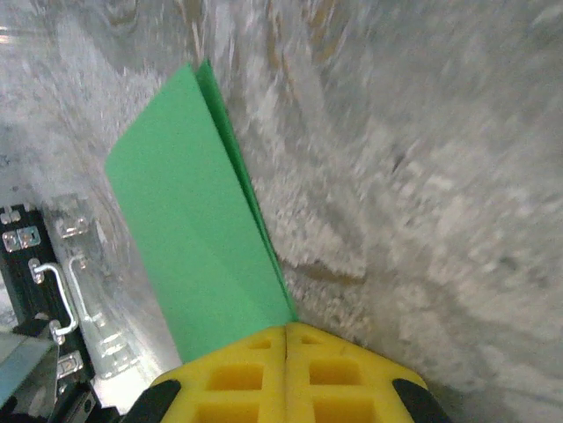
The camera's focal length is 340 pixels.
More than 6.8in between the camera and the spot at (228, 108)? no
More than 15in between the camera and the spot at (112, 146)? no
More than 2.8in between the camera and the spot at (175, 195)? yes
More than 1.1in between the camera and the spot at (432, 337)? yes
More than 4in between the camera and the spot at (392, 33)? no
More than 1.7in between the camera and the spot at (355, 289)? yes
